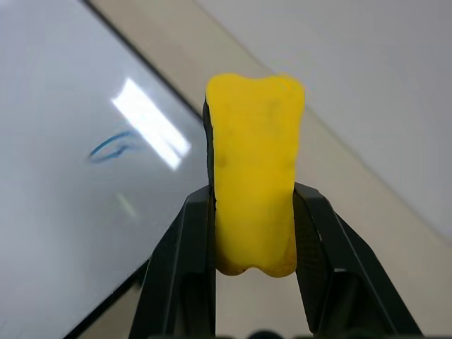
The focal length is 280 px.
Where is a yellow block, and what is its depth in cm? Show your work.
Pixel: (256, 113)
Edge pixels: (250, 267), (255, 79)
Size in pixels = √((255 − 250)² + (267 − 79)²) = 188 px
Real size ≈ 6.2 cm
Distance = focal length × real size / size in pixels = 280 × 6.2 / 188 = 9.2 cm
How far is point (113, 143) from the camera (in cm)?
17.8
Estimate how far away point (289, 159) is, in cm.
9.0
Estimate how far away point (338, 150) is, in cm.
30.3
